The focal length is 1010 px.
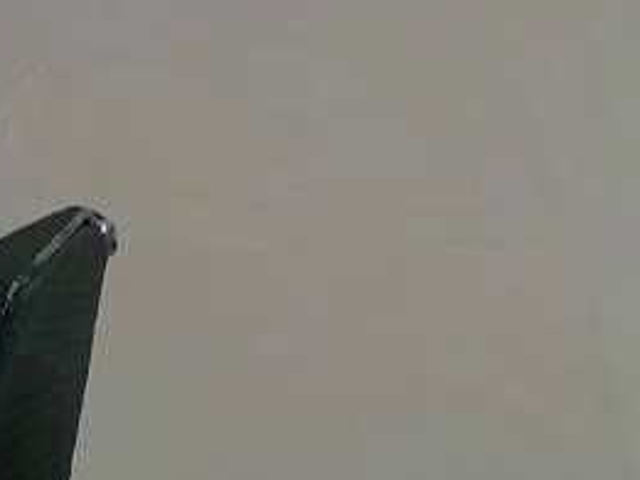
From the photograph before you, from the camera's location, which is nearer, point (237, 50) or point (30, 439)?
point (30, 439)

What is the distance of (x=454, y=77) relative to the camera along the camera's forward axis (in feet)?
1.602

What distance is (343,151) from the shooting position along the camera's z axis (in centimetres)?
45.4

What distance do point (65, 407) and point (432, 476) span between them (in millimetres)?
277

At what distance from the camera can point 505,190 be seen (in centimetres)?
44.4

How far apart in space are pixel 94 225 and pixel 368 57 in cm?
39.7

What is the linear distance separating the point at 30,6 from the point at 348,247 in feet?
0.732

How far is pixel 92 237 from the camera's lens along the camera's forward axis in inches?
4.25

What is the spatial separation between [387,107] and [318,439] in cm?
17.4

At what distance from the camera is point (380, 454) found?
364 millimetres

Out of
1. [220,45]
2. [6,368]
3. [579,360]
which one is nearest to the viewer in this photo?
[6,368]

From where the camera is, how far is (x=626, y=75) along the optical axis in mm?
497

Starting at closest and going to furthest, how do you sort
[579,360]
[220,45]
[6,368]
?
1. [6,368]
2. [579,360]
3. [220,45]

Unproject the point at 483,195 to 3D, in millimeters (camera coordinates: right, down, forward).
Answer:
(72, -20, 441)

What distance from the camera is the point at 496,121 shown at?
1.546ft

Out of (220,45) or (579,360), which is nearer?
(579,360)

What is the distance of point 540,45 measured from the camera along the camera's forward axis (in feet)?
1.669

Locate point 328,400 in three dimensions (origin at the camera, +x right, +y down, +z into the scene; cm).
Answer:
(0.3, 5.8, 37.6)

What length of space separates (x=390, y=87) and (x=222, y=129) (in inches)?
3.35

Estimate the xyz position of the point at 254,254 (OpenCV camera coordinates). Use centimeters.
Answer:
(-2.7, 0.5, 41.5)

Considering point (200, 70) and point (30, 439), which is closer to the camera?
point (30, 439)

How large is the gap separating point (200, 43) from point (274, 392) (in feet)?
0.656

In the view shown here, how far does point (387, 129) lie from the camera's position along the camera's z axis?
0.463m
